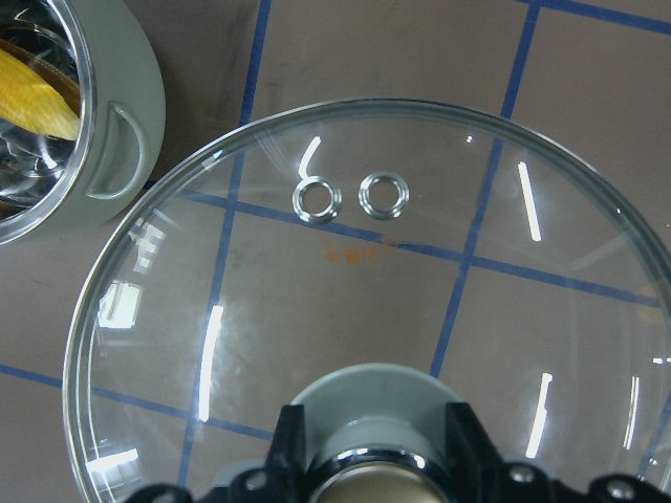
Input: Depth reading at pixel 483,305?
1. 467 mm 2. 778 mm
Output: 1
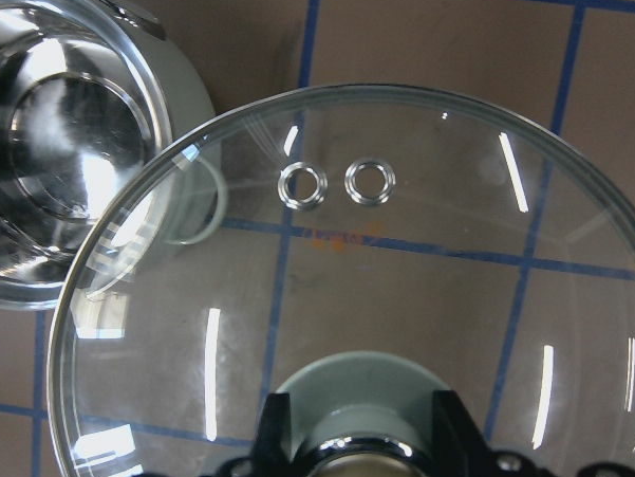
Input: Depth reading at pixel 634,94?
1. 246 mm 2. 775 mm 3. 1375 mm 4. 437 mm
Output: 4
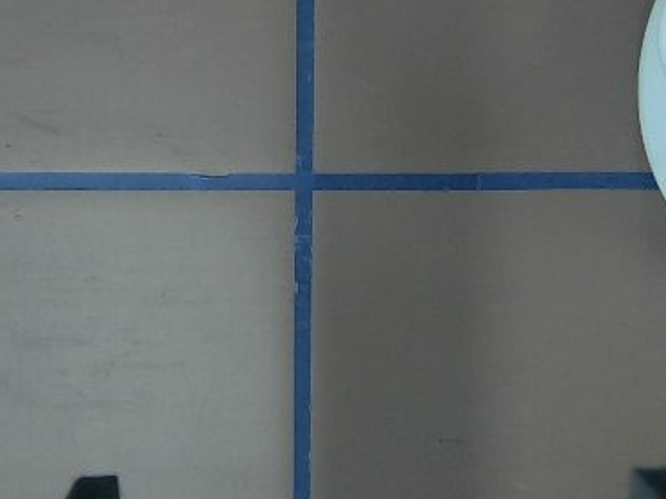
Input: Depth reading at pixel 189,266?
1. 235 mm 2. 469 mm
Output: 2
